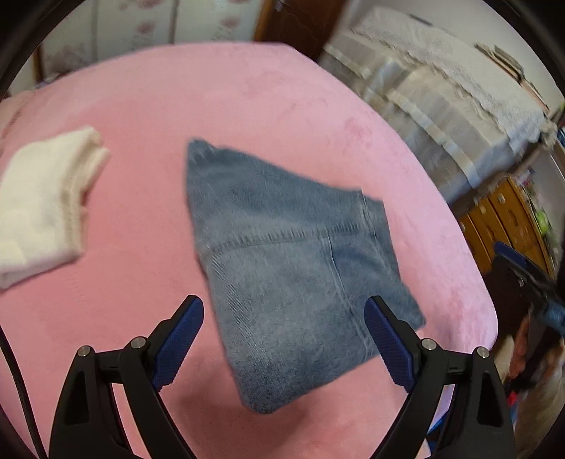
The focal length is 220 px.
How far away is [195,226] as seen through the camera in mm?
245

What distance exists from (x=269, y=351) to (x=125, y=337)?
15.5 centimetres

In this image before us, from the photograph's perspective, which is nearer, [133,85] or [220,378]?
[220,378]

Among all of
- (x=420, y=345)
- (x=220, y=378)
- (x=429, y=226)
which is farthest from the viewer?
(x=429, y=226)

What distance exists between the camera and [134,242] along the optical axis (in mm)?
221

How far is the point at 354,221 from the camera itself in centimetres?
30.8

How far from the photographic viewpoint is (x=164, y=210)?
0.253m

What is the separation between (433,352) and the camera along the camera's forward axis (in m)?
0.059

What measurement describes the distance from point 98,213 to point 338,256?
34.1 centimetres

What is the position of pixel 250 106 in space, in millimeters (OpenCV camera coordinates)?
(-70, -304, 428)

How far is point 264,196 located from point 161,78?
575mm

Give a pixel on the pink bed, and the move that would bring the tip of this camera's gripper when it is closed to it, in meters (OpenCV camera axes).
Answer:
(247,106), offset (-0.077, -0.338, 0.296)

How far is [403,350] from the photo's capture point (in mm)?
66

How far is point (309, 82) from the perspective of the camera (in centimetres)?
60.8

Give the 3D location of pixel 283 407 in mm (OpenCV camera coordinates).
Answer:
(2, 176, 178)

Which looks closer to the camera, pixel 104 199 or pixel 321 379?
pixel 321 379

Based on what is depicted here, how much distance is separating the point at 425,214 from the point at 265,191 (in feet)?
1.155

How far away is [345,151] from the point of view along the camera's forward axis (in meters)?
0.418
